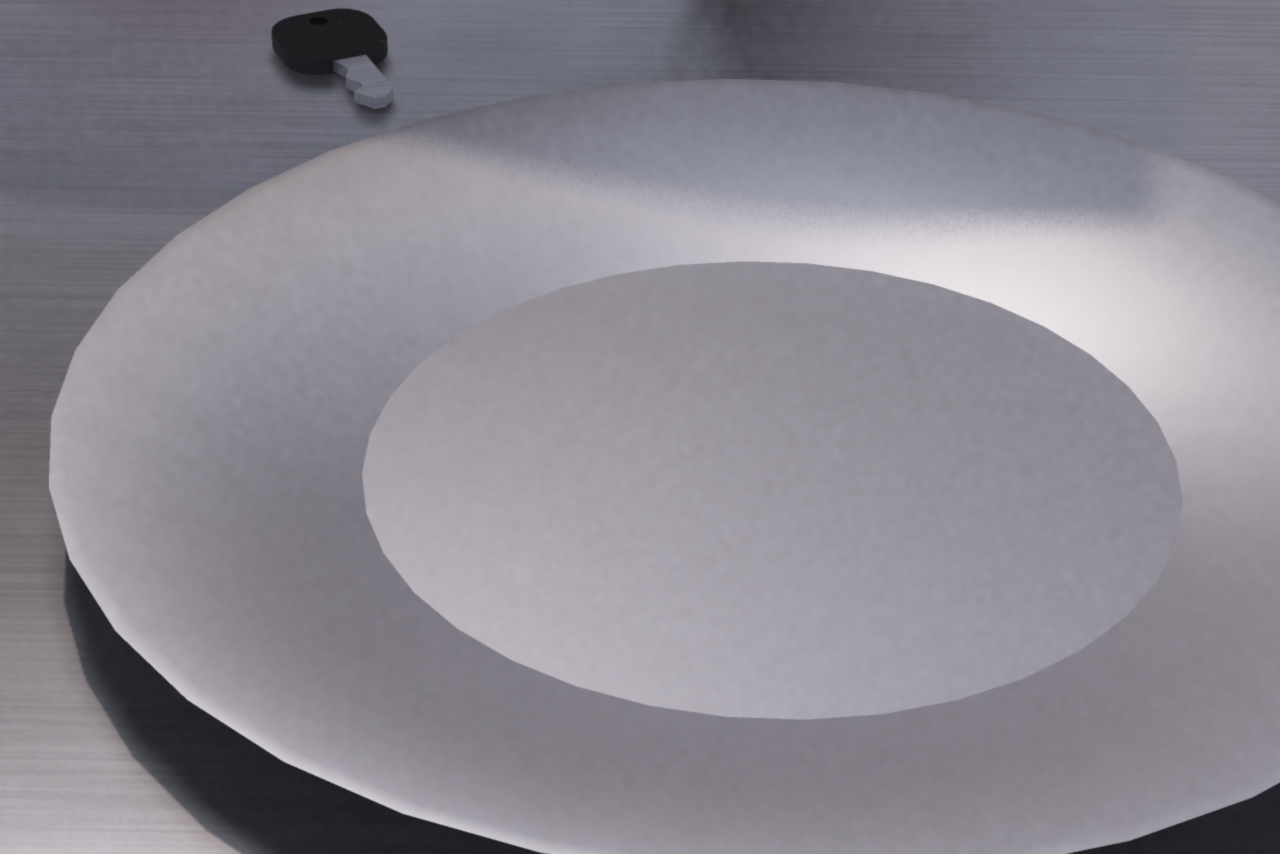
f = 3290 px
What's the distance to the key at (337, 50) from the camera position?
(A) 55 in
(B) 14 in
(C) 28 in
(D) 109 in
C
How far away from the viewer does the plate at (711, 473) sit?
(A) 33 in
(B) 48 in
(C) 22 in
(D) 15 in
C
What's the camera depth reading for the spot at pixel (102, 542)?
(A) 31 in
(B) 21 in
B
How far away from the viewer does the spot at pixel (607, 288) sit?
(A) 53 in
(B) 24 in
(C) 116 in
B
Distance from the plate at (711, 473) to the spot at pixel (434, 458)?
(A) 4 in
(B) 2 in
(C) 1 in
B
